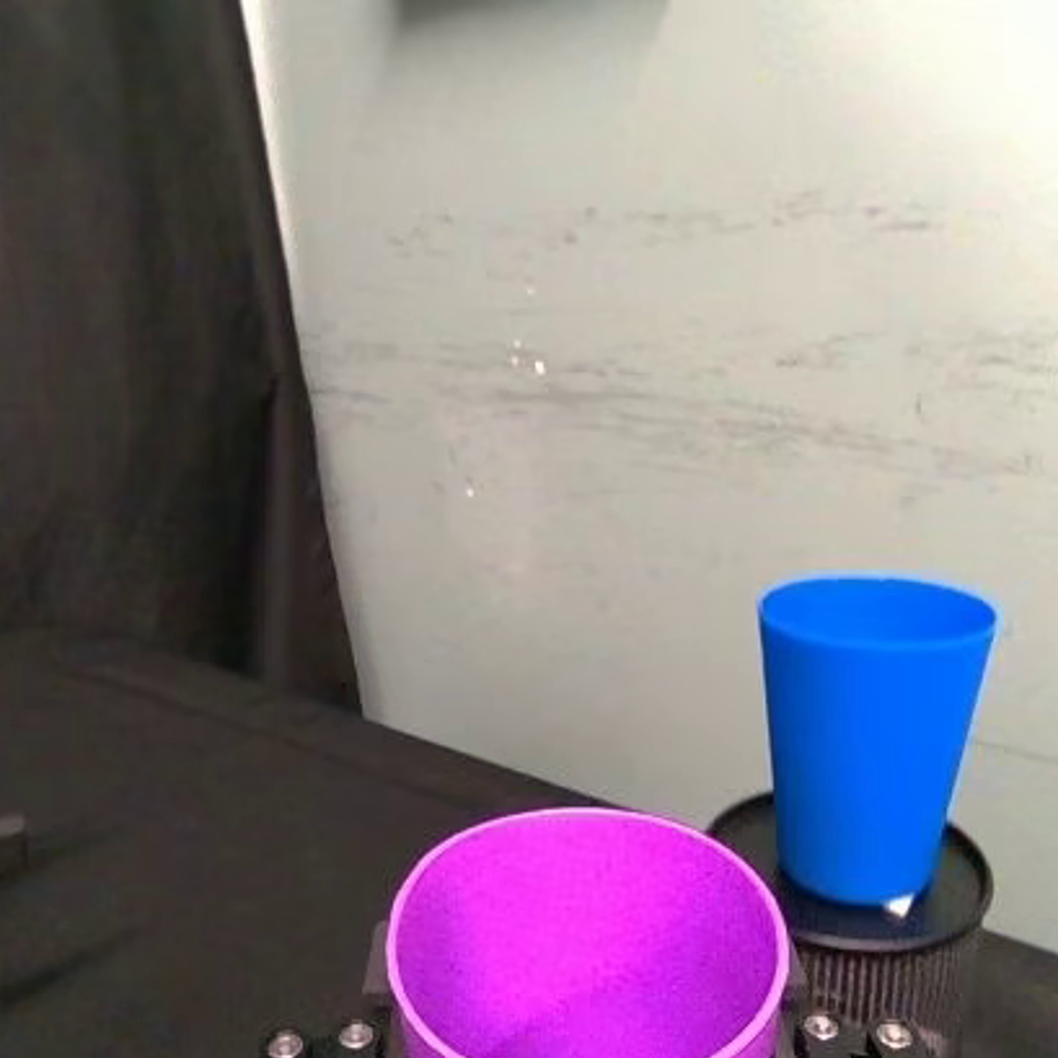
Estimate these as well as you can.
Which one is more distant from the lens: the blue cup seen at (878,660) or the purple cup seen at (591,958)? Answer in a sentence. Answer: The blue cup is the farther one.
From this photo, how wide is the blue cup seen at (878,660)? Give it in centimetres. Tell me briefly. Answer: About 5.0 cm.
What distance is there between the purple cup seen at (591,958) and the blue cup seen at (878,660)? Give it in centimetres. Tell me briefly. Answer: 12.7 cm
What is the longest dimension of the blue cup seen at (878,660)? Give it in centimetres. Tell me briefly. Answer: Best guess, 9.6 cm.
